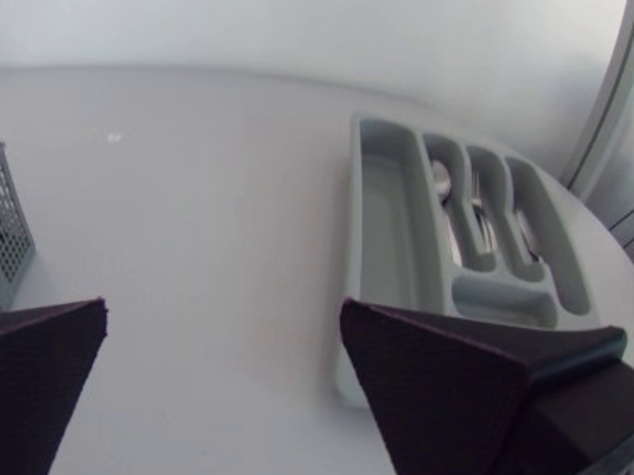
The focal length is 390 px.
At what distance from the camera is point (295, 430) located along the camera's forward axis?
9.59 inches

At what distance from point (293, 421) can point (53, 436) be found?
0.683 feet

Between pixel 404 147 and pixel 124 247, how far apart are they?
355 mm

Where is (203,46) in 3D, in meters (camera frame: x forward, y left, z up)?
(0.630, 0.198, 0.357)

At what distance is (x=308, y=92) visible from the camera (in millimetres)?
645

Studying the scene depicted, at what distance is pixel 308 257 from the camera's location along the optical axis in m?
0.363

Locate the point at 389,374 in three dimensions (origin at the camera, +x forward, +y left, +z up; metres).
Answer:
(0.083, -0.018, -0.031)

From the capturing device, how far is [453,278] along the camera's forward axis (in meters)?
0.317

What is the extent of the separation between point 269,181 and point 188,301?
0.186m

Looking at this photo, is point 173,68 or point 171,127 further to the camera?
point 173,68

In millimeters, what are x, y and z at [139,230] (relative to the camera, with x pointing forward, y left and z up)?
(341, 169, 5)

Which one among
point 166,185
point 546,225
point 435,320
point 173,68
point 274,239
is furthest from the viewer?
point 173,68

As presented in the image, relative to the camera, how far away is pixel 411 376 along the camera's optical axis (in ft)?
0.245

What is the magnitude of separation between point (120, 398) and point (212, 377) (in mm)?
68

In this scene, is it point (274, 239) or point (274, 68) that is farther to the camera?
point (274, 68)

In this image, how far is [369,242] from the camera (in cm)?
39.2

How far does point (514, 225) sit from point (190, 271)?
37.5 cm

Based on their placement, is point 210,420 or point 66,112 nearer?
point 210,420

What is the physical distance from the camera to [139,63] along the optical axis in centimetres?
63.7

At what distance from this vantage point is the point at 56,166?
38.3cm

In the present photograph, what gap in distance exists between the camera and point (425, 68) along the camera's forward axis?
2.267 feet

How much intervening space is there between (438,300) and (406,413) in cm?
24.8

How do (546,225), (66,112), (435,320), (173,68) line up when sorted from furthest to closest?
(173,68) > (66,112) > (546,225) > (435,320)
